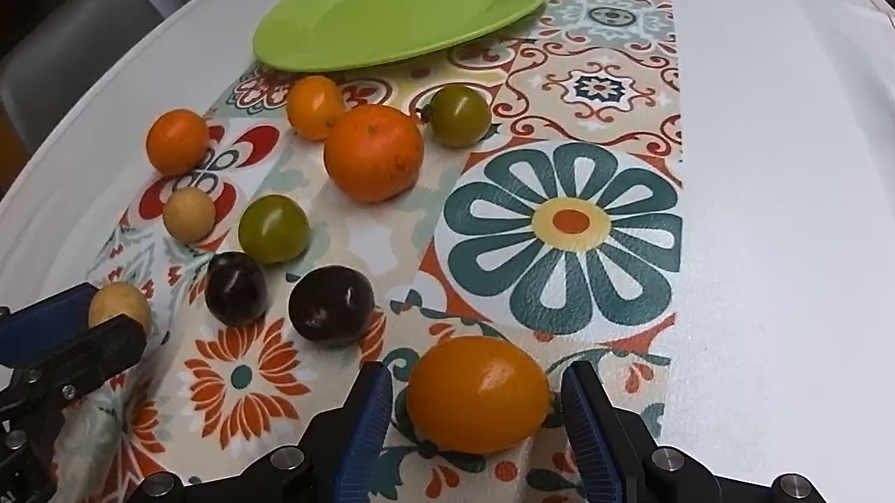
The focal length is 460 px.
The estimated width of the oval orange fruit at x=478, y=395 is 3.8 centimeters.
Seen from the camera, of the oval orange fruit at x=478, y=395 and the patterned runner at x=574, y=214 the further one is the patterned runner.
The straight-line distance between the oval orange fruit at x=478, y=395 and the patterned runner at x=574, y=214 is 8.5 centimeters.
